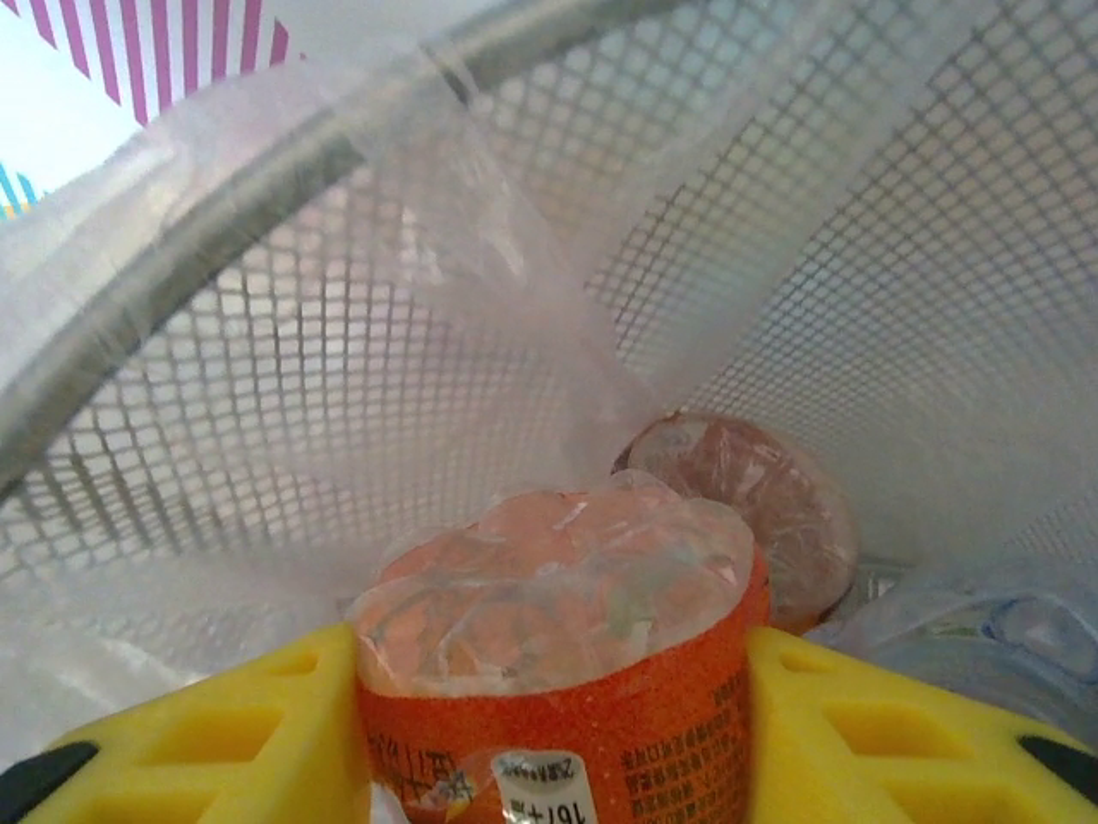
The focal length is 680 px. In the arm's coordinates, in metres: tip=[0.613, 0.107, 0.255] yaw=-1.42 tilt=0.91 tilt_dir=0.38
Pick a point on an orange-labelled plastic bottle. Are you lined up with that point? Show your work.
Orange-labelled plastic bottle: at (567, 670)
Going straight down, the gripper lands at: (551, 668)
Offset right in the image ≈ 0.008 m
Offset up in the image ≈ -0.001 m
Image right, in the arm's axes = (cos(yaw), sin(yaw)) = (cos(-1.42), sin(-1.42)) = (0.150, -0.989)
Image up, in the arm's axes = (-sin(yaw), cos(yaw)) = (0.989, 0.150)
Move = offset right × image right + offset up × image up = 0.008 × (0.150, -0.989) + (-0.001) × (0.989, 0.150) = (0.000, -0.008) m
Goal = tip + move = (0.613, 0.107) + (0.000, -0.008) = (0.613, 0.099) m
Length of the move = √(0.000² + (-0.008)²) = 0.008 m
Lined up (within 0.02 m)? 0.008 < 0.02, so yes
